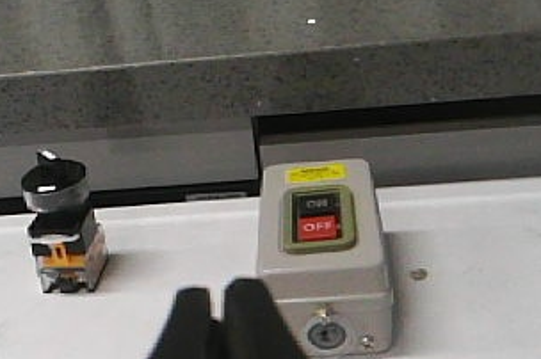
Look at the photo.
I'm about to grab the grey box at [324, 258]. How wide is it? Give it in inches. I'd estimate 2.2 inches.
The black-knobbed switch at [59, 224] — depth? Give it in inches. Looks like 17.8 inches.
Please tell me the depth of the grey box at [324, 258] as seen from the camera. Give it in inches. About 15.0 inches from the camera.
